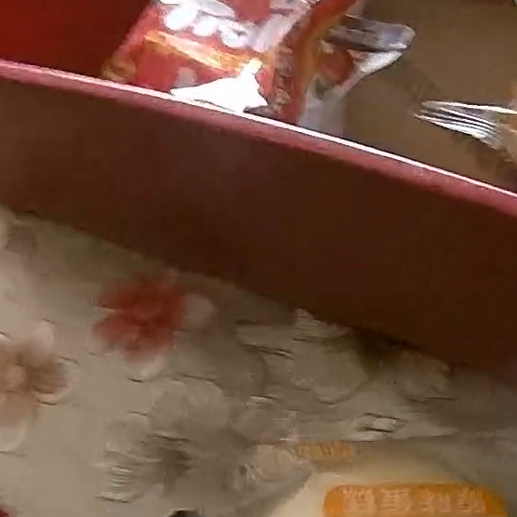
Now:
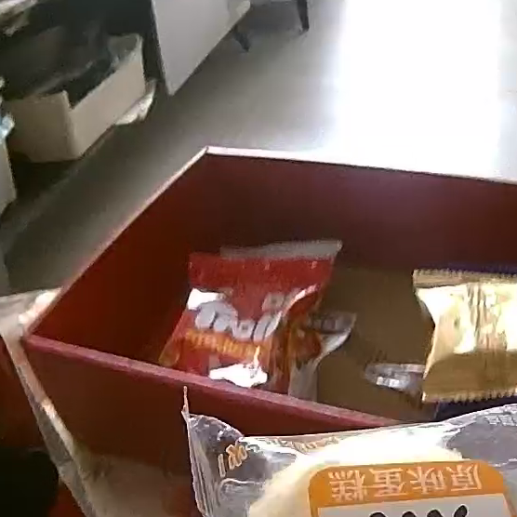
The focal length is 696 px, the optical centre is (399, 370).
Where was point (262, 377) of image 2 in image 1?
[260, 99]
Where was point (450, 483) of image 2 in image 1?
moved
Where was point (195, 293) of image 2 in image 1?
out of view
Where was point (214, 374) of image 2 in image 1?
[185, 92]
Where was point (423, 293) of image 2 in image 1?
out of view
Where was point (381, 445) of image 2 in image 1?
moved
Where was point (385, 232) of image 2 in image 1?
out of view
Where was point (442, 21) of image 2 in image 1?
out of view
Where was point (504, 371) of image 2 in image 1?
out of view
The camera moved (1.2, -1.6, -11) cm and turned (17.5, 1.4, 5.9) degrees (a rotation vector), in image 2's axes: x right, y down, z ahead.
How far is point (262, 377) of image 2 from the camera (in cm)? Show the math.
Same point in image 1: (260, 99)
Lens distortion: too large to triangulate
Estimated depth ≈ 29.5 cm
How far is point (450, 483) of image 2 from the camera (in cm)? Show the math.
Same point in image 1: it moved, so can't triangulate
Estimated depth ≈ 10.3 cm
